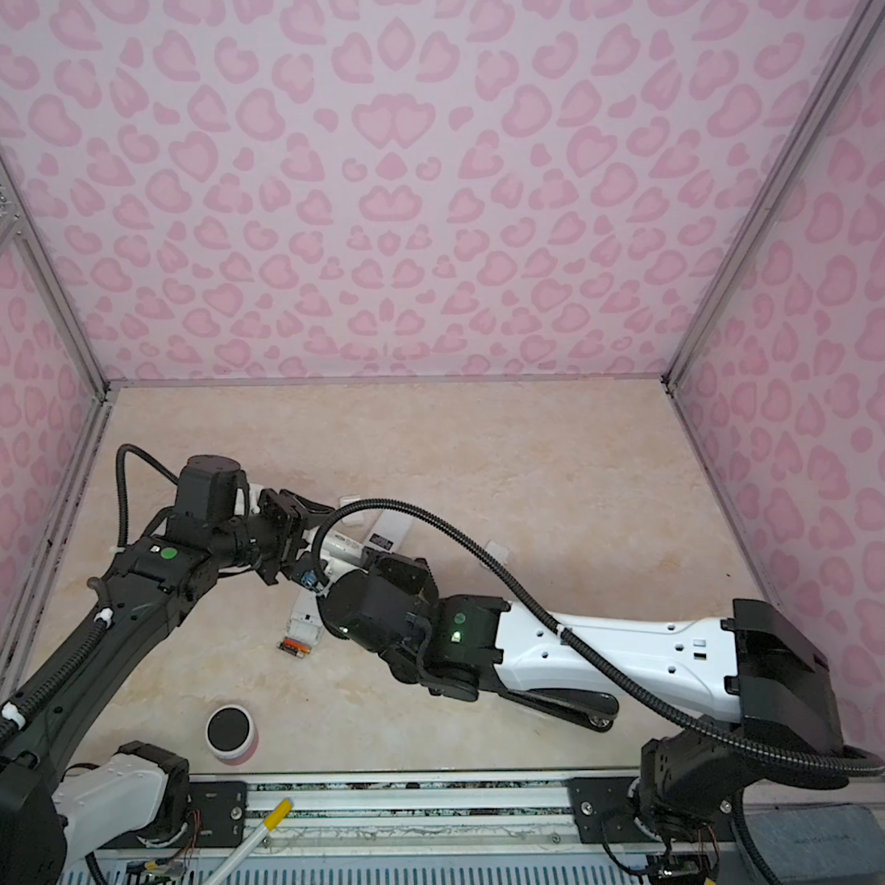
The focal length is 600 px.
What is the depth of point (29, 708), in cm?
43.9
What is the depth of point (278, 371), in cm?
124.7
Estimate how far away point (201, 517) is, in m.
0.62
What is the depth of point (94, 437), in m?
1.17
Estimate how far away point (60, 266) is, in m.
1.04
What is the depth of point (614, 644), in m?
0.48
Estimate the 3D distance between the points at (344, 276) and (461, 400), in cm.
34.3
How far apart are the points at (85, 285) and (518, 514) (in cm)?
86.3
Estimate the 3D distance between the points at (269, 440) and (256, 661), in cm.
41.2
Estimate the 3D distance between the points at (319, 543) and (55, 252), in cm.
68.6
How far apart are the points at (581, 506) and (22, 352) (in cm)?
98.7
